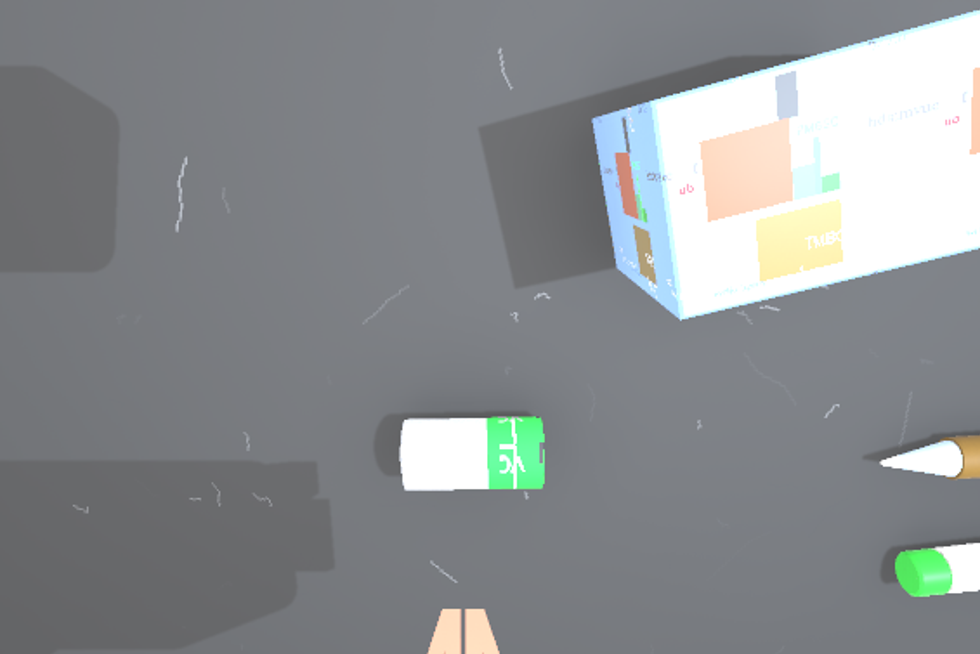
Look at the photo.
the box at (814,167) offset from fingertips along pointing direction ... 35 millimetres
closer to gripper tips (the point at (85,163), the battery) ... the battery
the box at (814,167) left or right of hand ... right
side shift to align with the point at (413,139) ... 16 millimetres to the left
